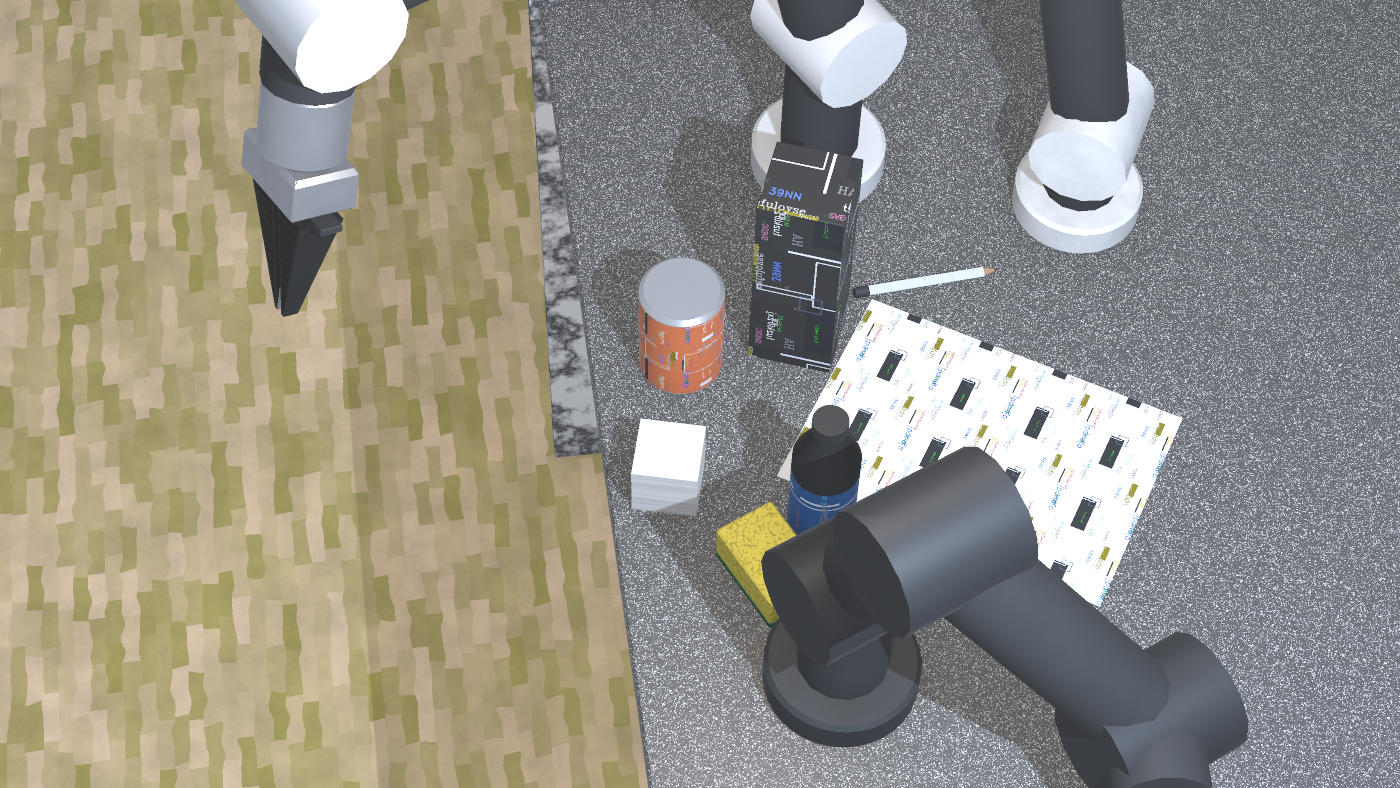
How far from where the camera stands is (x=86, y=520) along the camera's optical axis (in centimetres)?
313.8

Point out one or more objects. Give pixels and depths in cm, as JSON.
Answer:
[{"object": "block", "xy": [668, 467], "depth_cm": 214.8}]

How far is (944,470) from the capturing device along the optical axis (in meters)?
1.77

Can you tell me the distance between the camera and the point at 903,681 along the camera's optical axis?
2063 mm

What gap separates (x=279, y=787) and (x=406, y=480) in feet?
1.42

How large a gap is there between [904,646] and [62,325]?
159.7 centimetres

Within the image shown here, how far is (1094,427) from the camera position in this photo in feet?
7.36

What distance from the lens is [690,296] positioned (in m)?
2.18

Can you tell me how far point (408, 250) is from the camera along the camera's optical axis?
3377 millimetres

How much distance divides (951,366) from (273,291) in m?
0.61

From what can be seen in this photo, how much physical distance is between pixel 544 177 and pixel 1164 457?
81.7cm

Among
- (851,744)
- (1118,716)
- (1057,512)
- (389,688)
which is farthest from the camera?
(389,688)

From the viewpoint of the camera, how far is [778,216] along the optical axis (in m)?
2.11

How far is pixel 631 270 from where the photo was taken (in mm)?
2332

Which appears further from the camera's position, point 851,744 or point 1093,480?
point 1093,480

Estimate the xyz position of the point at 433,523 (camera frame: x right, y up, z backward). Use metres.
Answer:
(-0.327, -0.159, -3.143)

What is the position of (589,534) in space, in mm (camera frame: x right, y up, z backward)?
(-135, -172, -3138)

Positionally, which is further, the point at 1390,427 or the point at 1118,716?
the point at 1390,427
